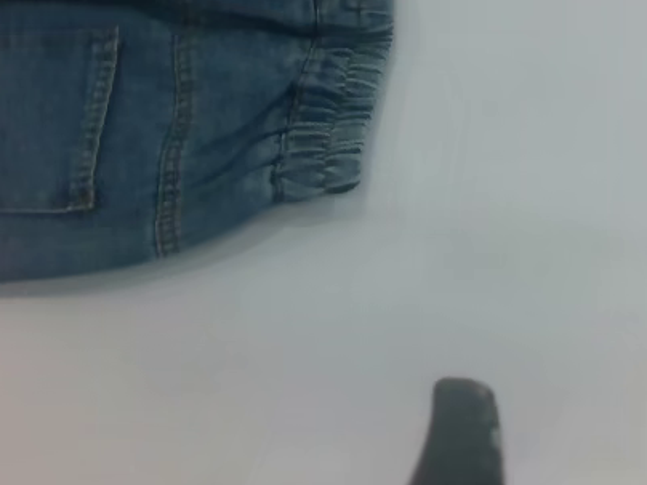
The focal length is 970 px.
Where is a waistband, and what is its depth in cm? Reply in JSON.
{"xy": [348, 48], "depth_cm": 50.7}
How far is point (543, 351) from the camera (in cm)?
42.7
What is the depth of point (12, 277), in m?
0.439
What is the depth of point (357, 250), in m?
0.452
